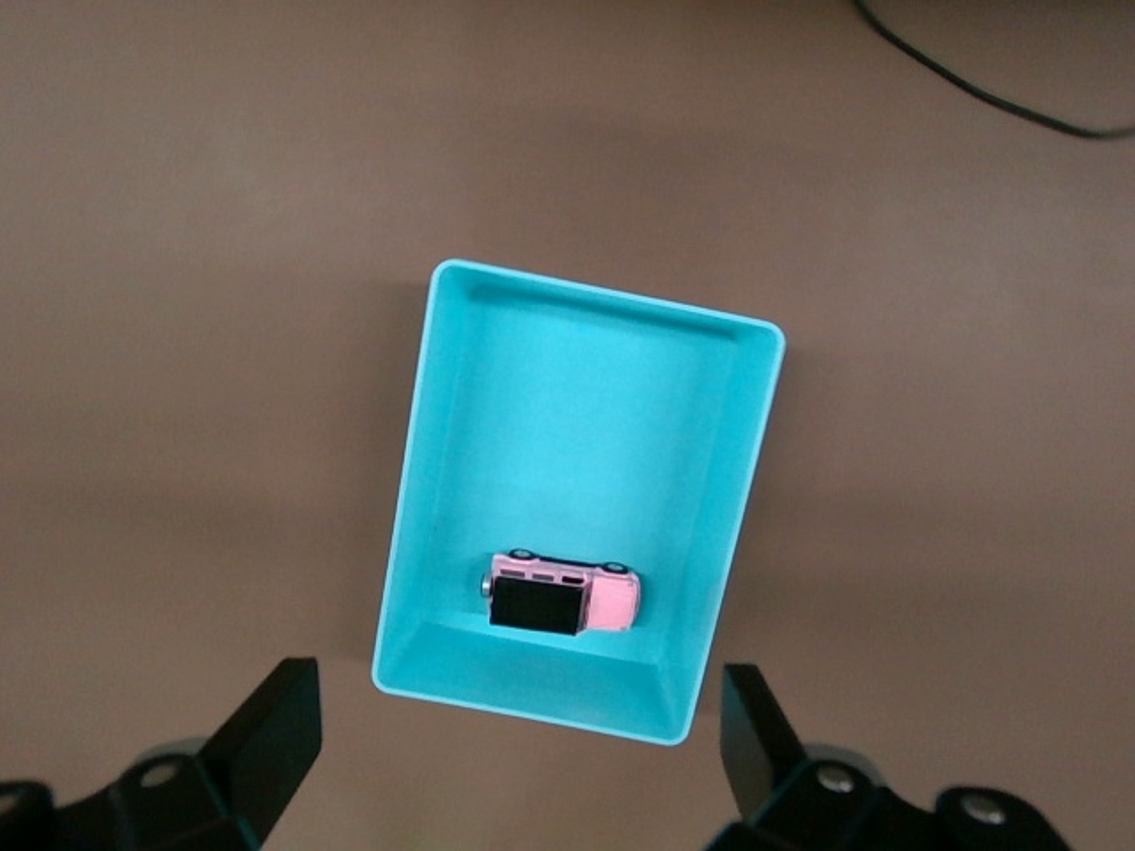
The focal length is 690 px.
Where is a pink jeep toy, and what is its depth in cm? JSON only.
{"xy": [538, 593], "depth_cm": 53.1}
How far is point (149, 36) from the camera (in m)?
0.53
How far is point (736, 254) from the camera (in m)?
0.54
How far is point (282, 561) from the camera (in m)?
0.59
